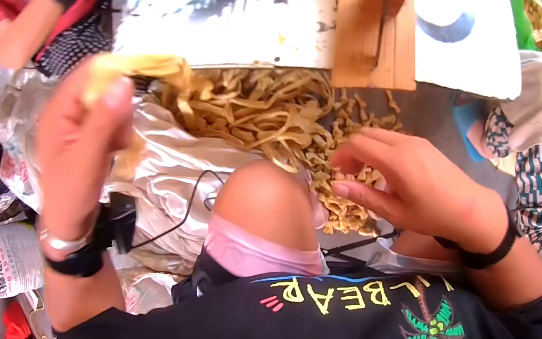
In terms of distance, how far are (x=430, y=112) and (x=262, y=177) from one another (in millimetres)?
625

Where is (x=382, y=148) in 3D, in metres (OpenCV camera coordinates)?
(0.088, -0.017, 0.202)

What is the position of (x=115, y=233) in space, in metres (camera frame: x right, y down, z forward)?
(-0.155, 0.058, 0.230)

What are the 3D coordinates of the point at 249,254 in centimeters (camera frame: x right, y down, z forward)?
(-2.8, 10.5, 32.8)

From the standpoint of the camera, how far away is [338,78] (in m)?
0.255

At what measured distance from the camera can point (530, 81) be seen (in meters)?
0.293

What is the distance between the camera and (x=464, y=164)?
69.1 centimetres

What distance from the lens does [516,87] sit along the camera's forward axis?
23.9 centimetres

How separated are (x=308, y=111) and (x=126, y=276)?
676 millimetres

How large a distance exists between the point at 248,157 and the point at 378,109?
390 mm

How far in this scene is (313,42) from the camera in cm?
29.1

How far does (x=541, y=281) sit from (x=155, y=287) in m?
0.776

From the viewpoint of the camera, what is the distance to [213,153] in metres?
0.626

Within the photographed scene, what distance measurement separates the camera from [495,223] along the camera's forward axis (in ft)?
0.552

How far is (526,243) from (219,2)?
1.539 ft

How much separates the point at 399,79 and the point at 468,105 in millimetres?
615

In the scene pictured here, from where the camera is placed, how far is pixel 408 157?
0.190 m

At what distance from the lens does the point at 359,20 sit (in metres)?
0.246
